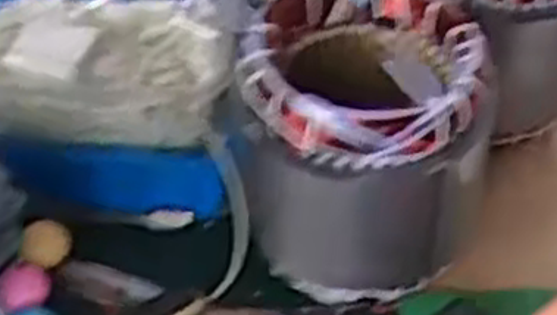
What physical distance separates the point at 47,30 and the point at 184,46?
0.085m

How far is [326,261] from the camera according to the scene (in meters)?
0.686

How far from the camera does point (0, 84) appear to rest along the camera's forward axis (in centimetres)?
67.8

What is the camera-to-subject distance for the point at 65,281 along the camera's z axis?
2.265 feet

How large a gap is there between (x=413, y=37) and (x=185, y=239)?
0.681ft

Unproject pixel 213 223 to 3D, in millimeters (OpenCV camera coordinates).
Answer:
(-43, 44, 744)

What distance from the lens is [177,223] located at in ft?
2.432

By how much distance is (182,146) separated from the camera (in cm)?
71.8

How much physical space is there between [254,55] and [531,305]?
0.794 ft

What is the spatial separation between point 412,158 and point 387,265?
0.336 ft

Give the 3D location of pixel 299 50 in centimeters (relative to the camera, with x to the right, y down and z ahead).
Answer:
(1.3, -6.7, 69.6)

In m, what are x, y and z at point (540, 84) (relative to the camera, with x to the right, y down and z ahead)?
(0.191, -0.054, 0.792)

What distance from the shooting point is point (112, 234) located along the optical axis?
2.430ft

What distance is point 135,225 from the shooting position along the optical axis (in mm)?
741

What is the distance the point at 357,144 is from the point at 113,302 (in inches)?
7.82

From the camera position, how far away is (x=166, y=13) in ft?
2.382

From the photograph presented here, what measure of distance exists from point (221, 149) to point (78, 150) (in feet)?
0.316

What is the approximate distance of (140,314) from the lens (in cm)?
68.9
